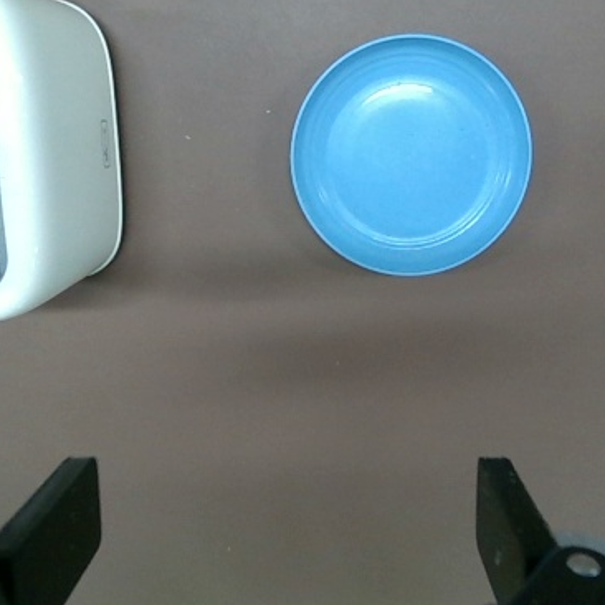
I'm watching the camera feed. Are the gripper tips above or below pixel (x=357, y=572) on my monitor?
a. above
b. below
a. above
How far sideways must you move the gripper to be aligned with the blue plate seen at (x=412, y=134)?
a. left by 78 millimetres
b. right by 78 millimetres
b. right by 78 millimetres
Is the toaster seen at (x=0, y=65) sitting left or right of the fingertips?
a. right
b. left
b. left
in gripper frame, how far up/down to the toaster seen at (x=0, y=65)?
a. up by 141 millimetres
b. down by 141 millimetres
a. up by 141 millimetres
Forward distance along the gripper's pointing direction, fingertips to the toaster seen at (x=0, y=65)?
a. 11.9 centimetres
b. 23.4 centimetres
b. 23.4 centimetres
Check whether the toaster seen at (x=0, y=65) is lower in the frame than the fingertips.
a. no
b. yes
a. no
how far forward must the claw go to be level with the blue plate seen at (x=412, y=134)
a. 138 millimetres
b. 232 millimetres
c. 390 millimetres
c. 390 millimetres
